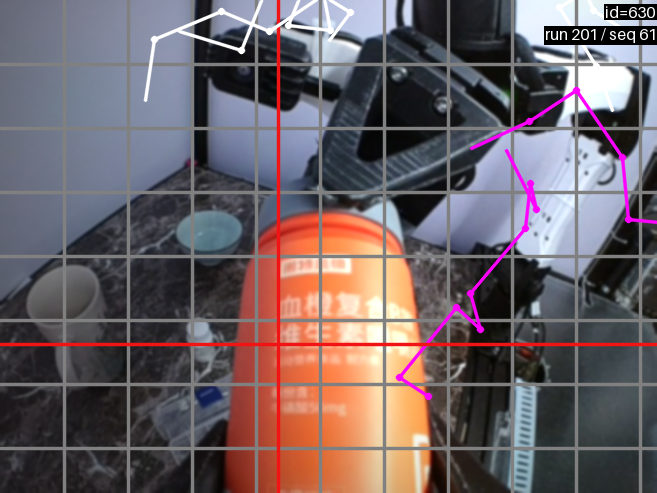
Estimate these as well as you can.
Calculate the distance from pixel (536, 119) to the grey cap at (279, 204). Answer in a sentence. Pixel (536, 119) and the grey cap at (279, 204) sit about 21.3 cm from each other.
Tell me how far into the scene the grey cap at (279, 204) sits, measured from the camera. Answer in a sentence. In camera coordinates, the grey cap at (279, 204) has a depth of 11.1 cm.
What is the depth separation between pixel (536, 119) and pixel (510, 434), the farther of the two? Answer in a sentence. Relative to pixel (536, 119), pixel (510, 434) is further back by 17.6 cm.
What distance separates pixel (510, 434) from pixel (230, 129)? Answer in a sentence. The estimated distance from pixel (230, 129) to pixel (510, 434) is 85.5 cm.
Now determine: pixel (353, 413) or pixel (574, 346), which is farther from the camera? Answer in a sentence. Comparing pixel (574, 346) and pixel (353, 413), the more distant object is pixel (574, 346).
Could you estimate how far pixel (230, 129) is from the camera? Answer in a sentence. The photo places pixel (230, 129) at a depth of 82.7 cm.
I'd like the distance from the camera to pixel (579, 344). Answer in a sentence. In this image, the depth of pixel (579, 344) is roughly 52.7 cm.
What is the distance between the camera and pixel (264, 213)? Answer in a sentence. Looking through the camera, pixel (264, 213) is about 11.4 cm away.
